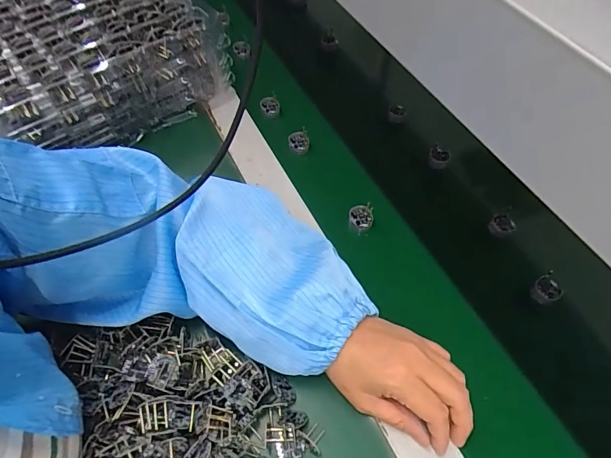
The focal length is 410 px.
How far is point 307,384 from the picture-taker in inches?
14.51

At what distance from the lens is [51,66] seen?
1.547 ft

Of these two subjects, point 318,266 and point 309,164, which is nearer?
point 318,266

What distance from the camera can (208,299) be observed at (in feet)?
1.148

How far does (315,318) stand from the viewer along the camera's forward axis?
0.335 m

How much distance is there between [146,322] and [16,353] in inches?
4.68

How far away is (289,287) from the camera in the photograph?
1.149ft

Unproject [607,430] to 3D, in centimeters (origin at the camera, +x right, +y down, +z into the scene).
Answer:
(35.5, 23.6, 48.6)

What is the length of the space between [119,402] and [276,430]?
5.15 inches

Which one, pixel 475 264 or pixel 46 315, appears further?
pixel 475 264

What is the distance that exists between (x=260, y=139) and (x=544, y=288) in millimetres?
374

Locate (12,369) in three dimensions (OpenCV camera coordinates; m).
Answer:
(-0.190, 0.091, 0.269)

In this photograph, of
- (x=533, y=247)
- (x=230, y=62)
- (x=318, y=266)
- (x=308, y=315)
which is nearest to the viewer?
(x=308, y=315)

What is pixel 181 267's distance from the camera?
14.16 inches

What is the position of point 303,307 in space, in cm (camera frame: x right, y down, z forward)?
(-0.2, 6.4, 33.9)

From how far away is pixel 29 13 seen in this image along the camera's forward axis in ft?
1.751

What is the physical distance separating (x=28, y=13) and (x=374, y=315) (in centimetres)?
57.0

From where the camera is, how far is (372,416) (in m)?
0.348

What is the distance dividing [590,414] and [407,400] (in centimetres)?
33.2

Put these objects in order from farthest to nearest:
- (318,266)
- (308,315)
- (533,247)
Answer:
1. (533,247)
2. (318,266)
3. (308,315)

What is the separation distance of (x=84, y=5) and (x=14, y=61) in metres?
0.123

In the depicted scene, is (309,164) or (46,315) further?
(309,164)

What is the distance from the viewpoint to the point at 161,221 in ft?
1.184
